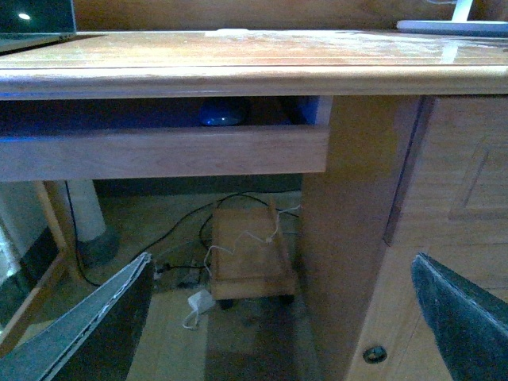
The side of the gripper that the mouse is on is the left.
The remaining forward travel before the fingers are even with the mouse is 23.9 cm.
